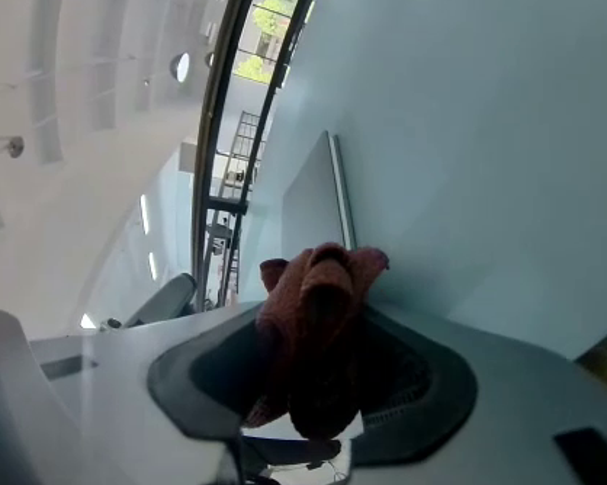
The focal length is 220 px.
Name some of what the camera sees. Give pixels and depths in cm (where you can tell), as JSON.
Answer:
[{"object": "notebook", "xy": [310, 199], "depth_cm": 22.3}, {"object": "cloth", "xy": [314, 310]}]

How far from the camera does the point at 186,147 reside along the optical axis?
4.508m

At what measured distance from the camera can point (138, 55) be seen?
103.72 inches

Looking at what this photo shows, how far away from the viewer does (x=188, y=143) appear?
14.262 ft

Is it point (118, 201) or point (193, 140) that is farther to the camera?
point (193, 140)

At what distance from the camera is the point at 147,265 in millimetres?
5557

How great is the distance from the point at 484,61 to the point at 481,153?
0.046 meters

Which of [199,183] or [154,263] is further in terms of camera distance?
[154,263]

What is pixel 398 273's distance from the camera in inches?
4.55

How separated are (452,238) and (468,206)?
16mm

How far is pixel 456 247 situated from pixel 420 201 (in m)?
0.032

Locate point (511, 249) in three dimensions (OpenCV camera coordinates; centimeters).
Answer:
(7.3, 0.6, 6.0)

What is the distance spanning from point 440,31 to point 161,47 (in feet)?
19.130

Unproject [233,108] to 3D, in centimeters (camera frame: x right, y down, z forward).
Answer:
(-216.5, -388.8, 552.2)

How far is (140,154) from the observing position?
328.5cm

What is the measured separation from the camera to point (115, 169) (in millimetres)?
2842

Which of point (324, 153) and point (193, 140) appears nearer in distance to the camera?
point (324, 153)

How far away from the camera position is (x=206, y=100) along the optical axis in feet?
2.216
